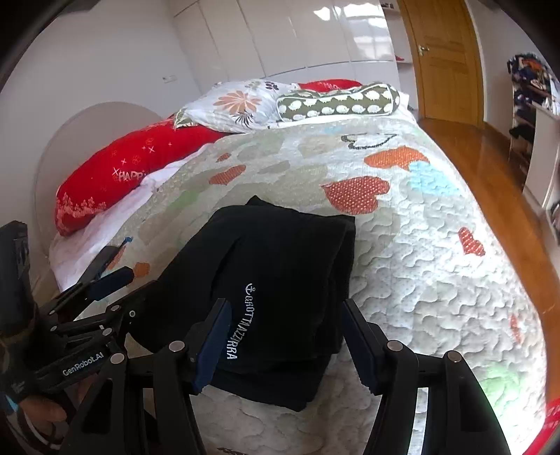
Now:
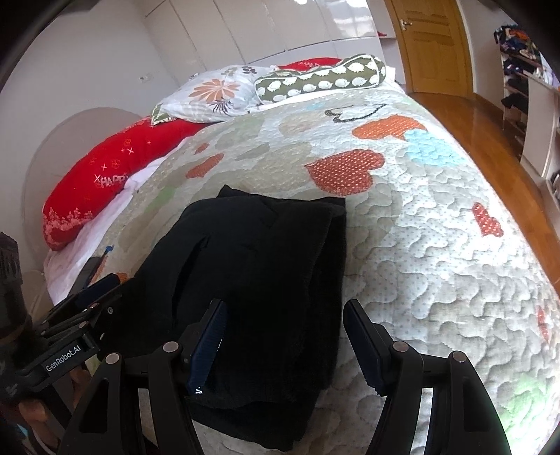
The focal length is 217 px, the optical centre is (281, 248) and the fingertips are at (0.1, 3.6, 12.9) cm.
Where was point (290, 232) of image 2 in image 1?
[315, 238]
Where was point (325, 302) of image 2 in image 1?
[336, 292]
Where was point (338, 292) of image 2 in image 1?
[346, 287]
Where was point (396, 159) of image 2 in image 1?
[399, 187]
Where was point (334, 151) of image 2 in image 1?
[347, 175]
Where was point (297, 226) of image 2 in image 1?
[320, 234]
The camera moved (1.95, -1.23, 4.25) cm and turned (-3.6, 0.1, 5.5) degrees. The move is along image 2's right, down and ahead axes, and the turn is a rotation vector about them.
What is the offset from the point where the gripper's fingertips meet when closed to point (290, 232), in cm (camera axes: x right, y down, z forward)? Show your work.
Same point in image 1: (315, 238)
Lens distortion: small
Without the rotation = (315, 238) rotated by (3.6, -0.1, -5.5) degrees = (313, 221)
Shift in x = 313 - 290 = 23 px
Pixels from centre = 313 - 281 = 32 px
Depth = (focal length * move right - pixels from centre * move ahead) / shift = (217 * 1.95 - 32 * 4.25) / 23 = (423.15 - 136) / 23 = 287.15 / 23 = 12.5 cm
Right of the camera = (x - centre x) * depth / focal length = (290 - 281) * 12.5 / 217 = 0.5 cm
Down from the camera = (y - centre y) * depth / focal length = (232 - 248) * 12.5 / 217 = -0.9 cm
Offset = (right, down, depth) - fingertips = (0.5, -0.9, 12.5) - (0.1, 3.6, 12.9) = (0.4, -4.5, -0.4) cm
Would the fingertips close on that exact spot? no
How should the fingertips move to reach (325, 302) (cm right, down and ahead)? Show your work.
Same point in image 1: (336, 292)
Lens distortion: small
Without the rotation = (336, 292) rotated by (3.6, -0.1, -5.5) degrees = (338, 273)
Shift in y = 273 - 302 = -29 px
Pixels from centre = 273 - 248 = 25 px
Depth = (focal length * move down - pixels from centre * move ahead) / shift = (217 * (-1.23) - 25 * 4.25) / (-29) = (-266.91 - 106.25) / (-29) = -373.16 / (-29) = 12.9 cm
Right of the camera ≈ 2.7 cm
Down from the camera ≈ 3.4 cm
Offset = (right, down, depth) - fingertips = (2.7, 3.4, 12.9) - (0.1, 3.6, 12.9) = (2.6, -0.2, 0.0) cm
Would the fingertips close on that exact spot? maybe
